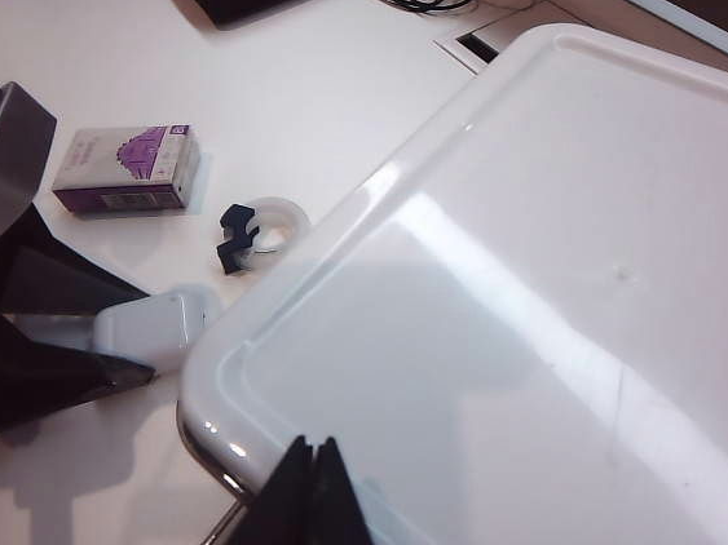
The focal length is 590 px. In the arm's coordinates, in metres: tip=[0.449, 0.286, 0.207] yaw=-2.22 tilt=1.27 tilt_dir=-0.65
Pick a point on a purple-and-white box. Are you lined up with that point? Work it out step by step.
Purple-and-white box: pixel (126, 169)
Spot straight below the gripper: below the image
Error right in the image ≈ -0.148 m
Error up in the image ≈ 0.227 m
Image right, in the arm's axes = (cos(yaw), sin(yaw)) = (cos(-2.22), sin(-2.22)) = (-0.605, -0.797)
Image up, in the arm's axes = (-sin(yaw), cos(yaw)) = (0.797, -0.605)
Move = error right · image right + error up · image up = -0.148 · (-0.605, -0.797) + 0.227 · (0.797, -0.605) = (0.270, -0.019) m
Goal = tip + move = (0.449, 0.286) + (0.270, -0.019) = (0.719, 0.267) m
Distance to move = √(0.270² + (-0.019)²) = 0.271 m
Lined up (within 0.02 m)? 0.271 ≥ 0.02, so no
